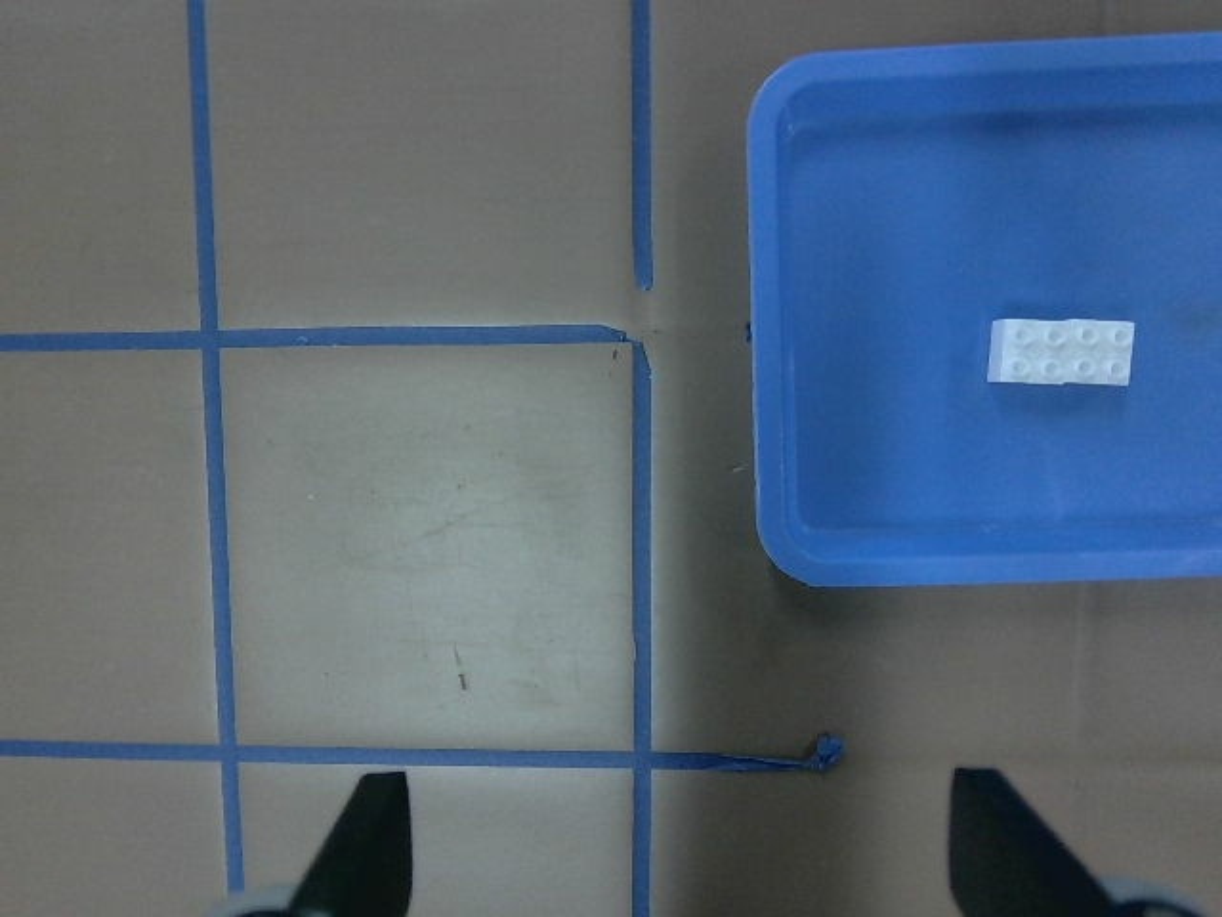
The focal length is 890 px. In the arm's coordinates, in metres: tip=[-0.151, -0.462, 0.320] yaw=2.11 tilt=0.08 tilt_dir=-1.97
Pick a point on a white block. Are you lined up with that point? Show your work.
White block: pixel (1083, 352)
Where the gripper would land: (671, 535)
Error right in the image ≈ 0.211 m
Error up in the image ≈ 0.093 m
Image right, in the arm's axes = (cos(yaw), sin(yaw)) = (cos(2.11), sin(2.11)) = (-0.513, 0.858)
Image up, in the arm's axes = (-sin(yaw), cos(yaw)) = (-0.858, -0.513)
Move = error right × image right + error up × image up = 0.211 × (-0.513, 0.858) + 0.093 × (-0.858, -0.513) = (-0.188, 0.133) m
Target = tip + move = (-0.151, -0.462) + (-0.188, 0.133) = (-0.339, -0.329) m
Length of the move = √((-0.188)² + 0.133²) = 0.230 m
Lined up (within 0.02 m)? 0.230 ≥ 0.02, so no
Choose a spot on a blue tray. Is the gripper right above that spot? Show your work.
Blue tray: pixel (944, 191)
Where the gripper would land: (671, 535)
Error right in the image ≈ 0.145 m
Error up in the image ≈ 0.179 m
Image right, in the arm's axes = (cos(yaw), sin(yaw)) = (cos(2.11), sin(2.11)) = (-0.513, 0.858)
Image up, in the arm's axes = (-sin(yaw), cos(yaw)) = (-0.858, -0.513)
Move = error right × image right + error up × image up = 0.145 × (-0.513, 0.858) + 0.179 × (-0.858, -0.513) = (-0.228, 0.033) m
Target = tip + move = (-0.151, -0.462) + (-0.228, 0.033) = (-0.379, -0.429) m
Length of the move = √((-0.228)² + 0.033²) = 0.230 m
Lined up (within 0.02 m)? 0.230 ≥ 0.02, so no
